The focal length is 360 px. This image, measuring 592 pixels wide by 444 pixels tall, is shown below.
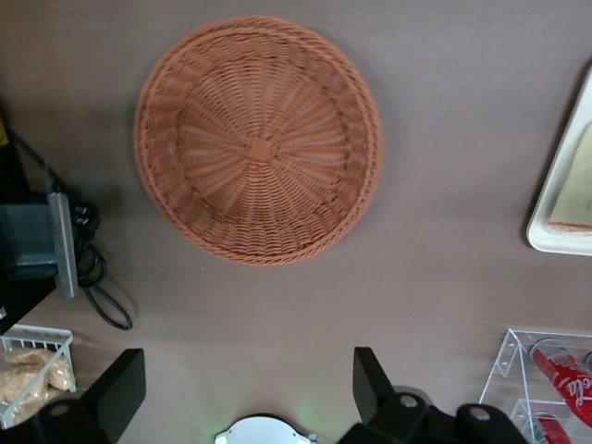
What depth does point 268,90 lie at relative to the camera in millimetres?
431

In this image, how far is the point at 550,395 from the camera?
2.084 feet

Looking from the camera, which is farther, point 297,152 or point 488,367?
point 488,367

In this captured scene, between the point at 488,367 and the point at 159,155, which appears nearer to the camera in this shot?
the point at 159,155

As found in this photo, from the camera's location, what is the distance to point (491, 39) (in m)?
0.413

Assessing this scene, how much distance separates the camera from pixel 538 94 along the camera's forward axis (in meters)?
0.436

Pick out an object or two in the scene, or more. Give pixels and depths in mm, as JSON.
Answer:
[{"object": "bench", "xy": [444, 305], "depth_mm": 570}]

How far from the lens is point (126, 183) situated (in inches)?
19.77

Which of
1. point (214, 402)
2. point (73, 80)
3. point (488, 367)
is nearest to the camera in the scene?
point (73, 80)

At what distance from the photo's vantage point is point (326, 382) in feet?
2.120

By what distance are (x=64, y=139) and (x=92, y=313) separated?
292 millimetres

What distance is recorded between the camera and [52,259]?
1.622 feet

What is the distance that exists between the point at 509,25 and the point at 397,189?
0.733ft

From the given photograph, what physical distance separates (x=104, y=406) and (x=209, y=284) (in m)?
0.465

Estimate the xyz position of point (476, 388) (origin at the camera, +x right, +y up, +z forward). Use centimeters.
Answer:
(32.0, -29.2, 64.1)

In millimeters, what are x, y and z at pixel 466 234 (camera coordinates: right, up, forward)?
(243, -11, 517)

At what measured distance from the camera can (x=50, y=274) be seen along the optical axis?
0.487 meters
